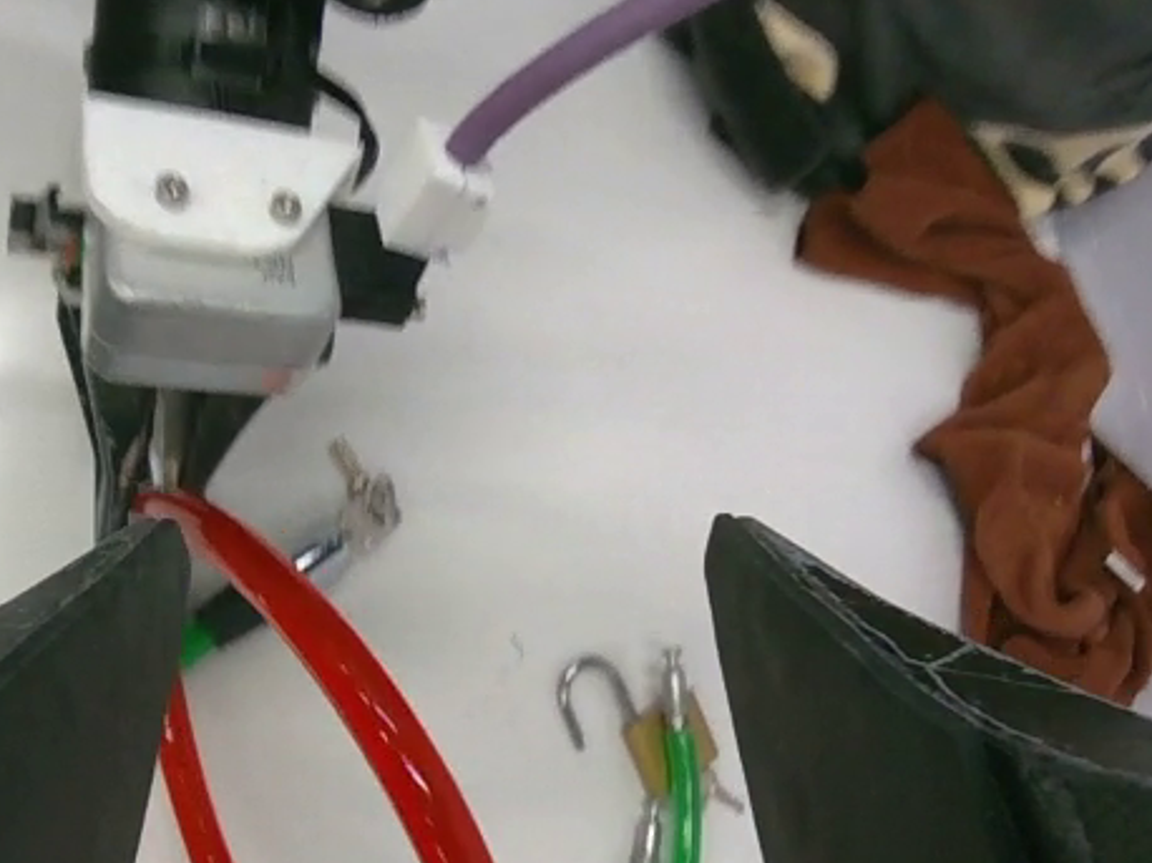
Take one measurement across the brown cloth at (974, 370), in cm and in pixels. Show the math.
True span ≈ 31.9 cm
Edge pixels: (867, 155), (1136, 693)
Span in the image = √((1136 − 867)² + (693 − 155)²) = 602 px
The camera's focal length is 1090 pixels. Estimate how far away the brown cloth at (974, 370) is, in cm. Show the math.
Depth = focal length × true span ÷ span in the image = 1090 × 31.9 ÷ 602 = 57.8 cm
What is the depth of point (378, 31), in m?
0.479
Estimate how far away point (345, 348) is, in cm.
44.1
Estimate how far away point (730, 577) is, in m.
0.139
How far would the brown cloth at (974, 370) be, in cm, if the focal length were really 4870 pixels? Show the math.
Depth = focal length × true span ÷ span in the image = 4870 × 31.9 ÷ 602 = 258.1 cm
